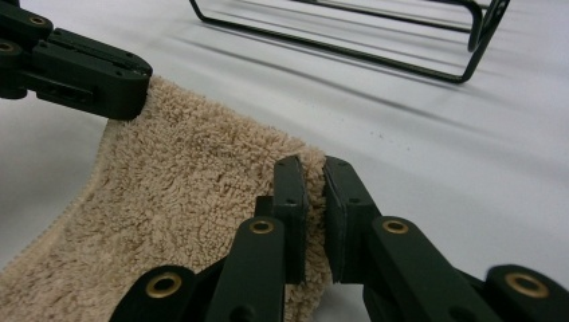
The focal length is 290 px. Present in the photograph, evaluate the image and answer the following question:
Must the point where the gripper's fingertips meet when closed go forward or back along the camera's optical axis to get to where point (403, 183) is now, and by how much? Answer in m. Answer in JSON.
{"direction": "forward", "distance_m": 0.022}

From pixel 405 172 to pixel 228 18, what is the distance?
0.18m

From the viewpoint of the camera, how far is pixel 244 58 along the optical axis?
20.2 centimetres

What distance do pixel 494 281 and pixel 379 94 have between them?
0.414 feet

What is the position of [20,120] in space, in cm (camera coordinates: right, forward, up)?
(-19.7, 21.7, 3.0)

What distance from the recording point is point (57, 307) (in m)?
0.10

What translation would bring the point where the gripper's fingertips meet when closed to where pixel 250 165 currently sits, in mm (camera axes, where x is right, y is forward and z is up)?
(-21, -8, 5)

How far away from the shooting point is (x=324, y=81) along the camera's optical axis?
17.7cm

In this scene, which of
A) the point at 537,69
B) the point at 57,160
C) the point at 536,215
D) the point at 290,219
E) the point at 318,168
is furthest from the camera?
the point at 57,160

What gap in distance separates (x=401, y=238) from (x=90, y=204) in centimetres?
13.0

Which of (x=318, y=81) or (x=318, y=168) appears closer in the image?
(x=318, y=168)

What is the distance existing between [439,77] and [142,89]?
150 millimetres

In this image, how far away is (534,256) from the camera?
0.360 feet

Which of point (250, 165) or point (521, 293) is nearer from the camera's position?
point (521, 293)

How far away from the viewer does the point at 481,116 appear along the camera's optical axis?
14.5 centimetres

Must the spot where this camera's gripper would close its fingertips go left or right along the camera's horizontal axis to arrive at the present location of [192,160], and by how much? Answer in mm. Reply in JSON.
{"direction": "left", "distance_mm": 45}

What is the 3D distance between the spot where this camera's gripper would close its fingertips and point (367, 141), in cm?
5.3

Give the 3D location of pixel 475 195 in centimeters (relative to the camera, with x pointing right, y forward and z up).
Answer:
(8.3, 12.5, -1.5)

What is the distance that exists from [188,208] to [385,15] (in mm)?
179

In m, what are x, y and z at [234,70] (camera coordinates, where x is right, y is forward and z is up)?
(-0.034, 0.198, 0.061)

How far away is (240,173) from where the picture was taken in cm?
10.6

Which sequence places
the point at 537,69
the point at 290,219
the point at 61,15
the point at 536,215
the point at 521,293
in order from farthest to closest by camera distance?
the point at 61,15 → the point at 537,69 → the point at 536,215 → the point at 290,219 → the point at 521,293

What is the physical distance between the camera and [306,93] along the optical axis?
0.572 feet

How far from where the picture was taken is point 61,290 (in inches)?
4.22

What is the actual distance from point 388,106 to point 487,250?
82mm

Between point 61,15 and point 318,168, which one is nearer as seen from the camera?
point 318,168

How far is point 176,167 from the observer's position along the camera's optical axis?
0.12 metres
